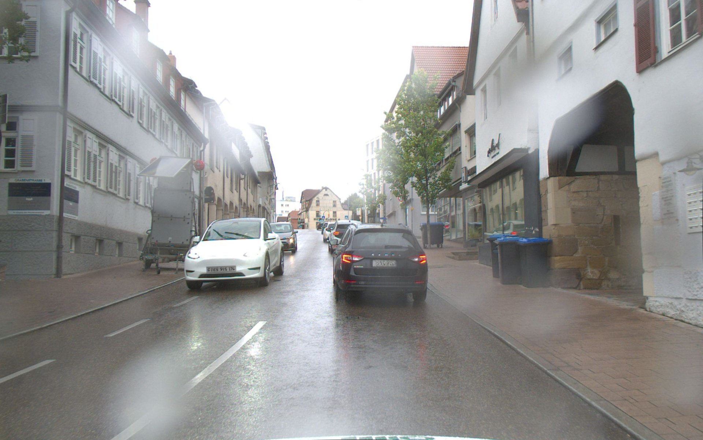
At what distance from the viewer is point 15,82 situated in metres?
15.5

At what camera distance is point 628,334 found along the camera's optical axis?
761 centimetres

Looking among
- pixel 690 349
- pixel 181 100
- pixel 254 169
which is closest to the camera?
pixel 690 349

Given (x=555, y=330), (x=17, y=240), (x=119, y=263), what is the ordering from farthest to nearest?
(x=119, y=263) → (x=17, y=240) → (x=555, y=330)

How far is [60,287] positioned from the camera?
1310cm

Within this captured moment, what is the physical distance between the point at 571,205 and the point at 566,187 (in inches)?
21.4

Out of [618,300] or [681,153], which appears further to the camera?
[618,300]

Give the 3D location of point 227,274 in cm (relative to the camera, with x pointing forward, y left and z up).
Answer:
(1382, 304, -129)

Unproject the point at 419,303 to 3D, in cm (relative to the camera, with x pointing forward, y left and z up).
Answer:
(1040, -108, -146)

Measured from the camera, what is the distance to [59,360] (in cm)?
1538

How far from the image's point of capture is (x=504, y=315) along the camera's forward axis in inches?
375

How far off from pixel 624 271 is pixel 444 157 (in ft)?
74.1

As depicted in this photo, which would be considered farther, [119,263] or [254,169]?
[254,169]

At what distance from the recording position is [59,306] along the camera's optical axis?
11.0 metres

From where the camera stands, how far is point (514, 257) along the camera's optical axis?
13.9 metres

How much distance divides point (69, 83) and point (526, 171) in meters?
12.3

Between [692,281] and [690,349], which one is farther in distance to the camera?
[692,281]

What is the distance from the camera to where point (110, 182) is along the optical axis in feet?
63.4

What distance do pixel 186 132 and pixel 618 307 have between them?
25.5 meters

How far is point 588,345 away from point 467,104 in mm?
24379

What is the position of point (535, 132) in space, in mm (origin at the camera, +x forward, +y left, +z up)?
(14712, -4446, 1983)

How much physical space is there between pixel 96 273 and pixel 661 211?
14575mm

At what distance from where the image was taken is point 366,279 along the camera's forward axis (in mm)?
10370
